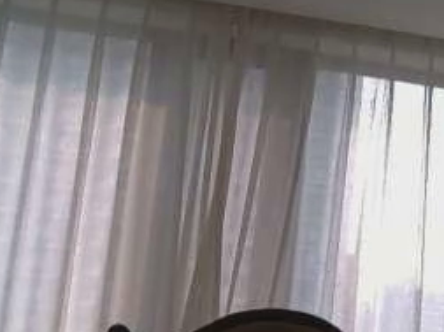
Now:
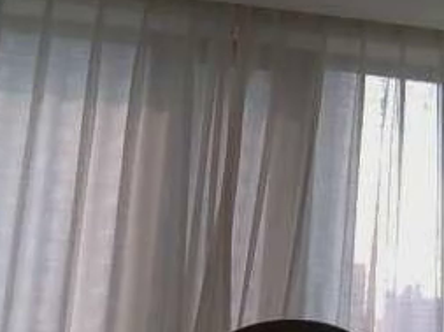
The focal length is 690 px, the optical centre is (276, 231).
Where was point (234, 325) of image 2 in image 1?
[222, 310]
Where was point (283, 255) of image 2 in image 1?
[271, 246]
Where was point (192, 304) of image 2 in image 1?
[183, 290]
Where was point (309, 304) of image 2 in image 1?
[295, 291]
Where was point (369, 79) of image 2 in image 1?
[360, 80]
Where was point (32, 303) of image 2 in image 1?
[31, 283]
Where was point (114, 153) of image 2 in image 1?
[114, 143]
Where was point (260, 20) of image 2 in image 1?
[257, 19]
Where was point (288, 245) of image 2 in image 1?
[277, 236]
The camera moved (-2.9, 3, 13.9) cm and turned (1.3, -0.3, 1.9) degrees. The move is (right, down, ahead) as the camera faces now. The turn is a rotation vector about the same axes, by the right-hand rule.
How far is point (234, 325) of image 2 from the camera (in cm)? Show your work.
Same point in image 1: (222, 310)
Lens distortion: small
With the camera's turn undone = (222, 310) rotated by (-1.3, 0.3, -1.9) degrees = (228, 328)
Shift in x = 228 − 234 = -6 px, too small to triangulate
Depth ≈ 261.9 cm
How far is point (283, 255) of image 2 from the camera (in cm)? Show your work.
Same point in image 1: (271, 246)
Lens distortion: small
With the camera's turn undone = (271, 246) rotated by (-1.3, 0.3, -1.9) degrees = (275, 262)
Shift in x = 275 − 283 = -8 px, too small to triangulate
Depth ≈ 273.4 cm
